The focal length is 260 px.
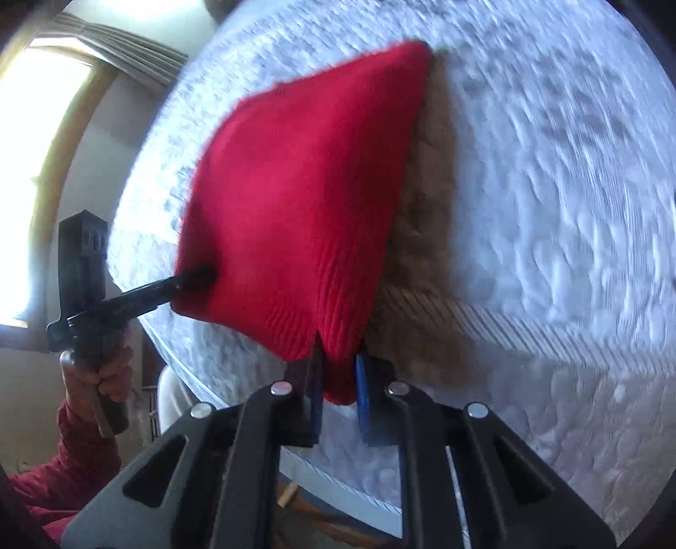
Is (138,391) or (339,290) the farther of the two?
(138,391)

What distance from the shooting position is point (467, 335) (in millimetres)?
130

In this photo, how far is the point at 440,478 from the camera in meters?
0.042

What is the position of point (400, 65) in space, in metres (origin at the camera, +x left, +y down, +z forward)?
(-0.050, -0.170, 0.152)

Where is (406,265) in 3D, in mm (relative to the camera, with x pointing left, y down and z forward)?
(-42, -7, 157)

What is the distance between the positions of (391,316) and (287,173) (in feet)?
0.395

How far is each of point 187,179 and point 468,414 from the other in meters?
0.428

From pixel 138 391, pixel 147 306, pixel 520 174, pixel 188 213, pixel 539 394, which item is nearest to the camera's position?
pixel 539 394

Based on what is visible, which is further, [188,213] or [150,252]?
[150,252]

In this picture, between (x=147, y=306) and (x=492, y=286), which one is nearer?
(x=492, y=286)

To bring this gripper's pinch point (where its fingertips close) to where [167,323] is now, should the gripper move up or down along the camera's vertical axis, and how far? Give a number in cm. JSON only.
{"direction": "down", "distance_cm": 2.8}

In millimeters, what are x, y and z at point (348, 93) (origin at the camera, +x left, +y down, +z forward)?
(-7, -135, 156)

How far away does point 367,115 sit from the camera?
14.5 centimetres

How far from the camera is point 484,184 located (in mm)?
136

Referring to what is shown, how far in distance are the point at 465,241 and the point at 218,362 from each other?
0.246 meters

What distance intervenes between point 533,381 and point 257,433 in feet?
0.450

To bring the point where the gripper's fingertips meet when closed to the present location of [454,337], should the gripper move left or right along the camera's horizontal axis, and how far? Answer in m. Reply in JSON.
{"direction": "right", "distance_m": 0.065}

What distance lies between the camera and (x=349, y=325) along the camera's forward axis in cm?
12.1

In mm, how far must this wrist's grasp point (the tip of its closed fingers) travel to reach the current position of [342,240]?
55

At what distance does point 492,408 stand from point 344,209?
0.141 metres

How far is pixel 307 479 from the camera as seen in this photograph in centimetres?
18.6

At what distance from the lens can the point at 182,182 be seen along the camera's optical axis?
337mm

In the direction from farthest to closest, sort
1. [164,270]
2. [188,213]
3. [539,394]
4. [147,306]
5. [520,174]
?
[164,270] → [188,213] → [147,306] → [520,174] → [539,394]

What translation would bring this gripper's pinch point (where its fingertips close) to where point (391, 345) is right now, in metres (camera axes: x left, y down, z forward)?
(-0.031, 0.006, 0.025)

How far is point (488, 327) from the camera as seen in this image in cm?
12.4

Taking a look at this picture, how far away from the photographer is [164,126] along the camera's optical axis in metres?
0.505

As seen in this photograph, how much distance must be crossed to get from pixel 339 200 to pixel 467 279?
85mm
